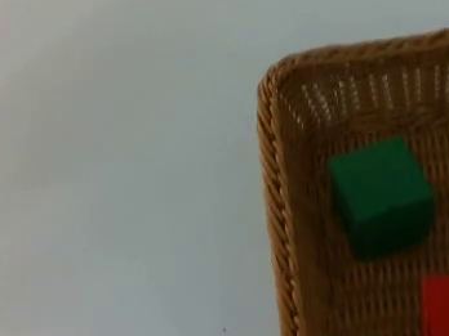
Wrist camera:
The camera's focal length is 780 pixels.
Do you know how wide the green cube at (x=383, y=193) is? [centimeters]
6.1 cm.
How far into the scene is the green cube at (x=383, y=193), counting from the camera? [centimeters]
46.0 cm.
